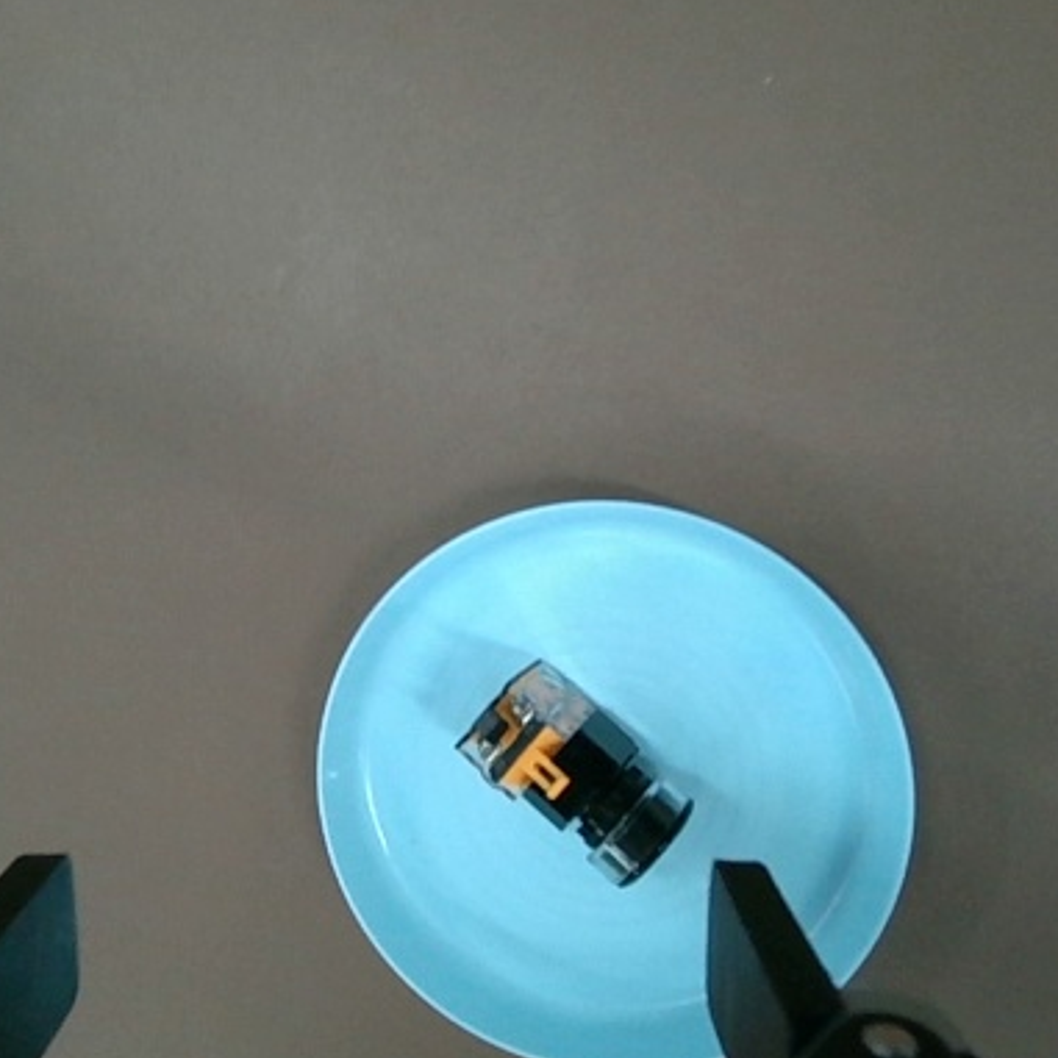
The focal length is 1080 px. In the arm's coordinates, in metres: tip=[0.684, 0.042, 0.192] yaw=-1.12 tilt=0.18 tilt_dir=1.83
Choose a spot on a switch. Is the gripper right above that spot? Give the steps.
Switch: at (573, 781)
Where the gripper would land: (524, 685)
Offset right in the picture ~ 0.015 m
Offset up in the picture ~ -0.026 m
Picture right, in the arm's axes = (cos(yaw), sin(yaw)) = (cos(-1.12), sin(-1.12)) = (0.436, -0.900)
Picture up, in the arm's axes = (-sin(yaw), cos(yaw)) = (0.900, 0.436)
Move = offset right * picture right + offset up * picture up = 0.015 * (0.436, -0.900) + (-0.026) * (0.900, 0.436) = (-0.017, -0.025) m
Target = tip + move = (0.684, 0.042) + (-0.017, -0.025) = (0.667, 0.017) m
Length of the move = sqrt((-0.017)**2 + (-0.025)**2) = 0.030 m
Lined up (within 0.02 m)? 0.030 >= 0.02, so no
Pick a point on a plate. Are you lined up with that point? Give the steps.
Plate: at (781, 667)
Where the gripper would land: (524, 685)
Offset right in the picture ~ 0.078 m
Offset up in the picture ~ 0.002 m
Picture right, in the arm's axes = (cos(yaw), sin(yaw)) = (cos(-1.12), sin(-1.12)) = (0.436, -0.900)
Picture up, in the arm's axes = (-sin(yaw), cos(yaw)) = (0.900, 0.436)
Move = offset right * picture right + offset up * picture up = 0.078 * (0.436, -0.900) + 0.002 * (0.900, 0.436) = (0.036, -0.069) m
Target = tip + move = (0.684, 0.042) + (0.036, -0.069) = (0.720, -0.027) m
Length of the move = sqrt(0.036**2 + (-0.069)**2) = 0.078 m
Lined up (within 0.02 m)? 0.078 >= 0.02, so no
